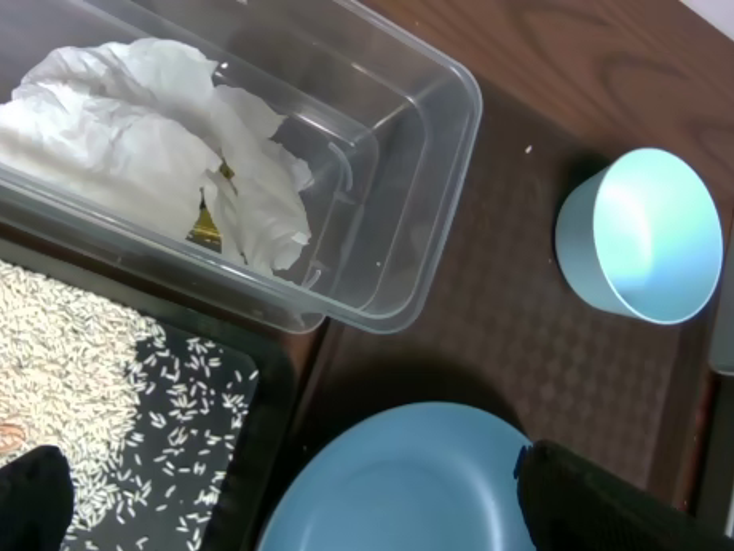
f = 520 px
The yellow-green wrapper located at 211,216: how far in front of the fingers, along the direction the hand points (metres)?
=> 0.161 m.
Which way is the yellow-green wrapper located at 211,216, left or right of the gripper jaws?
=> Left.
